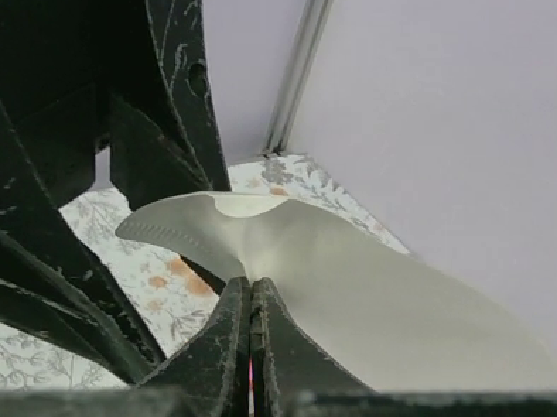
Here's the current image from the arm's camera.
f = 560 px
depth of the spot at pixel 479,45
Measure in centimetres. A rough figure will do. 72
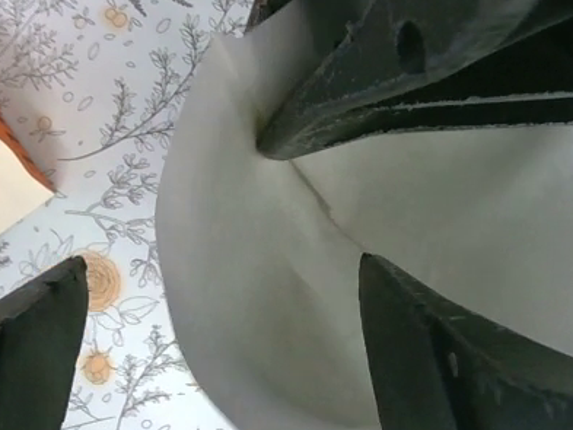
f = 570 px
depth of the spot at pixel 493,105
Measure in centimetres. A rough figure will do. 13
